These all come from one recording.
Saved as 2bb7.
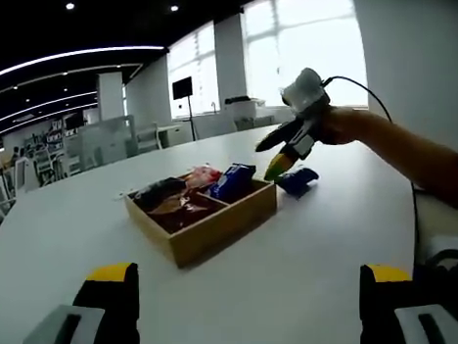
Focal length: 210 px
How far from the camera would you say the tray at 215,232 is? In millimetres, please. 261 mm
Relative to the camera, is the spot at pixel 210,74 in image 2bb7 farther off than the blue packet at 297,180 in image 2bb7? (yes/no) yes
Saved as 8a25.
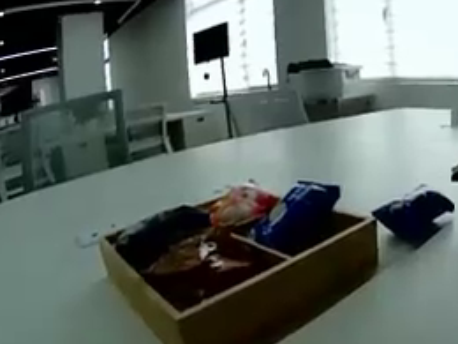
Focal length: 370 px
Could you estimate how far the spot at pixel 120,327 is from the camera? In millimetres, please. 290 mm
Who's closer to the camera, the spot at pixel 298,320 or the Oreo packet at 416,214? the spot at pixel 298,320
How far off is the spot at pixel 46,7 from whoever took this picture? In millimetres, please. 4638 mm
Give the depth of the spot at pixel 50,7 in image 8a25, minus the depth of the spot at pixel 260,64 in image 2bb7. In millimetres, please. 2061 mm
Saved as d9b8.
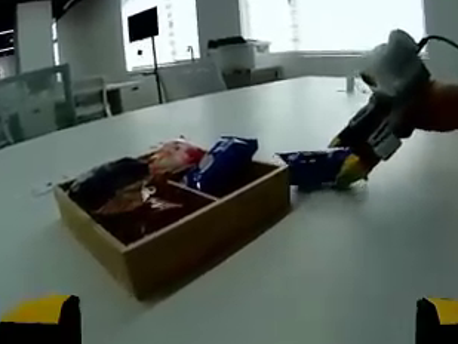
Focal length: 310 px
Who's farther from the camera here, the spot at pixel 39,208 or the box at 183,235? the spot at pixel 39,208
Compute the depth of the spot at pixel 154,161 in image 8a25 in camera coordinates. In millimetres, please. 1112 mm
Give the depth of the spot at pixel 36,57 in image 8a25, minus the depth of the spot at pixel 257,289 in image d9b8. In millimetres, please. 5649 mm
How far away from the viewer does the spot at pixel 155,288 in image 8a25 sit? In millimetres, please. 278 mm
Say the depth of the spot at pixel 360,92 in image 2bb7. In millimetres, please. 1830 mm
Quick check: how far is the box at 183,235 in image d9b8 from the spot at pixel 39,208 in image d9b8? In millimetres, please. 285 mm
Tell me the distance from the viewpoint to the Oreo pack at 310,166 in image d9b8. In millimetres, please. 377 mm
